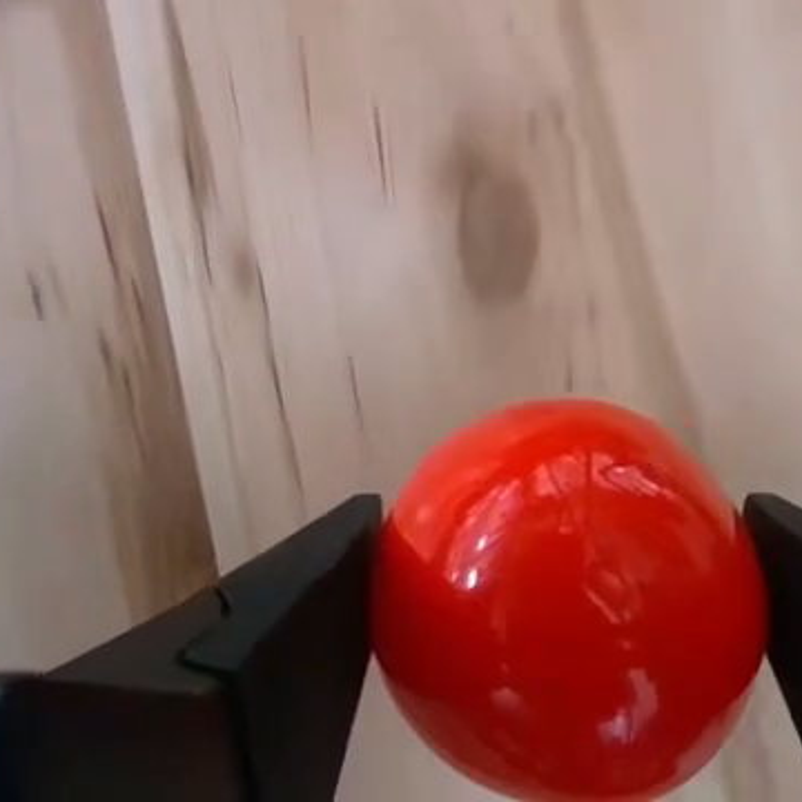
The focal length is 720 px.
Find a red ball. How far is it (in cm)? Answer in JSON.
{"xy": [573, 615], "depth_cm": 8.1}
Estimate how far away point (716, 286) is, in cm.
15.4
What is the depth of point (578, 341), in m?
0.15
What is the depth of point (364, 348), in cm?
14.0
